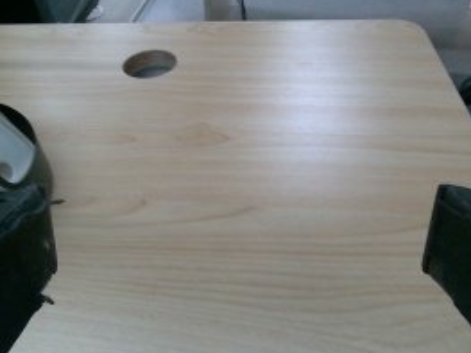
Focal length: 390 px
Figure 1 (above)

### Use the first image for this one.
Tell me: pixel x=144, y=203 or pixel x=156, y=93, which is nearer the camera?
pixel x=144, y=203

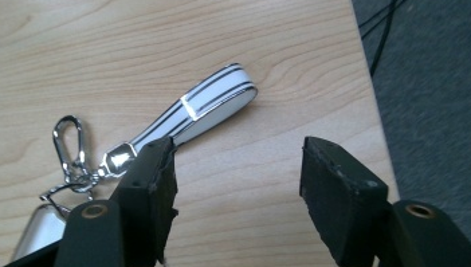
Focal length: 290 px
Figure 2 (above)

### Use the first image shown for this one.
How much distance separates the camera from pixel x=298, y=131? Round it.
roughly 28 centimeters

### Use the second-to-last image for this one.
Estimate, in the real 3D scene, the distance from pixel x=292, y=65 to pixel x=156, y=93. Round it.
roughly 12 centimeters

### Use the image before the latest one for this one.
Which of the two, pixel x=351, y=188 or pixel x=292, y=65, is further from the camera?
pixel x=292, y=65

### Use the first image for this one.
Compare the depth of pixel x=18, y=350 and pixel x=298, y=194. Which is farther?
pixel x=298, y=194

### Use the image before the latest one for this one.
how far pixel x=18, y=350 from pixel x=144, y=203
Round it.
roughly 10 centimeters

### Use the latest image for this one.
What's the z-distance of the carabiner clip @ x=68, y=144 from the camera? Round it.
roughly 17 centimeters

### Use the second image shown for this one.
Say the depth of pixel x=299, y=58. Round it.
roughly 17 centimeters

